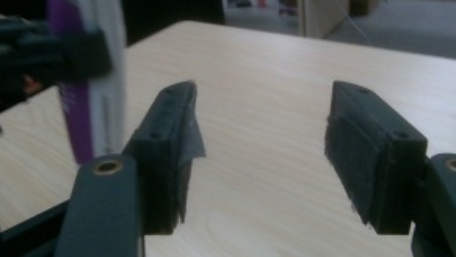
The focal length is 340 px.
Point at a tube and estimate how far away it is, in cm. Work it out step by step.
Position in the image: (83, 21)
Opposite edges: (53, 32), (123, 22)
Span in pixels = sqrt((123 - 53)^2 + (32 - 22)^2) = 71 px
True span: about 3.4 cm
Depth = focal length * true span / span in pixels = 340 * 3.4 / 71 = 16.3 cm
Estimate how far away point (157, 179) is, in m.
0.072
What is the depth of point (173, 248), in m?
0.257
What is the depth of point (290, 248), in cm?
24.3
